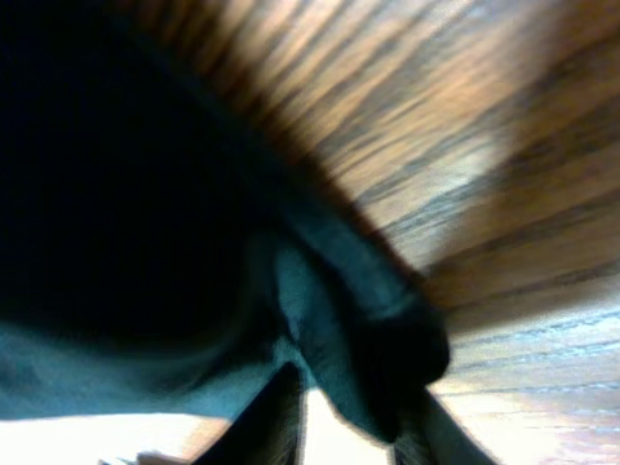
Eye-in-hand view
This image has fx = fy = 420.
| point (x=561, y=336) observed depth | 7.1 cm |
| point (x=7, y=221) z-depth | 8.2 cm |
| lens-to-point (x=549, y=291) distance | 6.4 cm |
| est. distance point (x=561, y=336) to point (x=328, y=29) | 6.4 cm |
| camera range to point (x=328, y=29) | 4.7 cm |
| camera range to point (x=606, y=291) | 5.9 cm |
